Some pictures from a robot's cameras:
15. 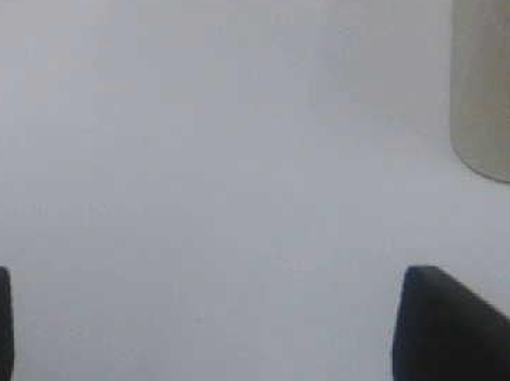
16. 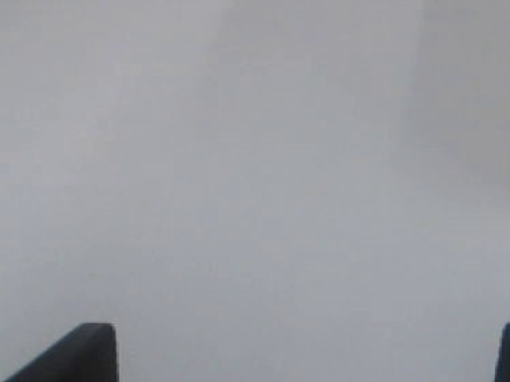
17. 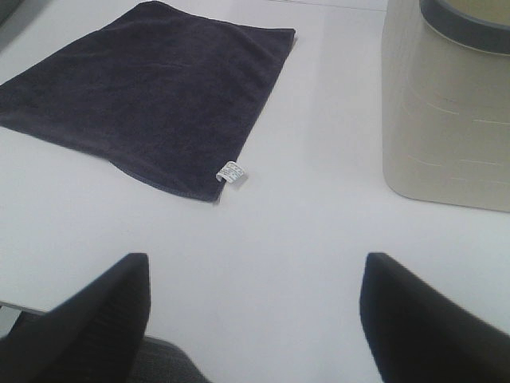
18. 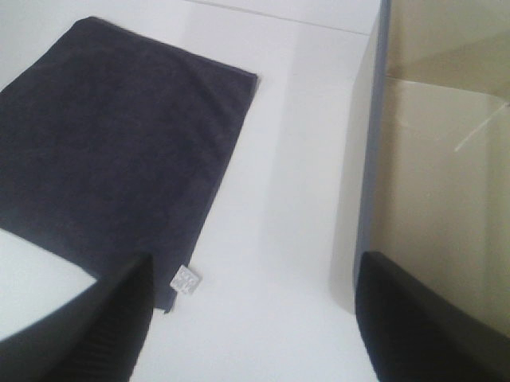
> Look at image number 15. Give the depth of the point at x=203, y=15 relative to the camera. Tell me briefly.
About 50.9 centimeters from the camera.
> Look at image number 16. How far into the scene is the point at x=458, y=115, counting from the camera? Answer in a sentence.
It's 48.2 centimeters away.
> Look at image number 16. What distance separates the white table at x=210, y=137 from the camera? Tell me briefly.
48.7 centimeters or so.
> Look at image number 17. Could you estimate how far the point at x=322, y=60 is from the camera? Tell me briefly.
58.4 centimeters, roughly.
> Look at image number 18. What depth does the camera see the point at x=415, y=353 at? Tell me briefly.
8.5 centimeters.
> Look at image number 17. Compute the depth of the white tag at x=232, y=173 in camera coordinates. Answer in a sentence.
The white tag at x=232, y=173 sits about 44.4 centimeters away.
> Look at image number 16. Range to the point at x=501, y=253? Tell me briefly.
Maybe 41.0 centimeters.
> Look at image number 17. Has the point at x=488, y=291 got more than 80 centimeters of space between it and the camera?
Nope.
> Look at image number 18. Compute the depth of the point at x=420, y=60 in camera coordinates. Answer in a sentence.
Its depth is about 51.4 centimeters.
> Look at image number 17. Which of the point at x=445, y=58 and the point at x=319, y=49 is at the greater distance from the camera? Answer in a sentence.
The point at x=319, y=49 is farther.
